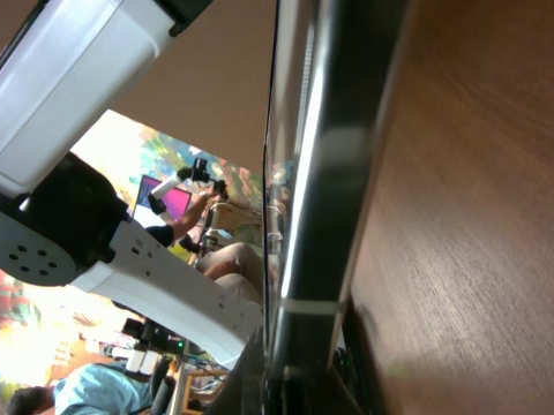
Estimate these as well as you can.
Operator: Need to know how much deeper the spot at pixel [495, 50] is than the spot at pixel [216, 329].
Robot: 6.5 cm.
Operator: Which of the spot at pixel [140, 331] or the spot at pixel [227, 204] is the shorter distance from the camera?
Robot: The spot at pixel [140, 331].
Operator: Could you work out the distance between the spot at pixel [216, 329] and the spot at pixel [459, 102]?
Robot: 42.2 cm.
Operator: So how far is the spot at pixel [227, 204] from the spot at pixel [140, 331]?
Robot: 121.4 cm.
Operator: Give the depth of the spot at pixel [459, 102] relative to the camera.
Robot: 49.2 cm.
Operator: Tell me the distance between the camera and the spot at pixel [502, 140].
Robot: 39.5 cm.
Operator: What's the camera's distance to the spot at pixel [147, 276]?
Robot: 34.9 cm.
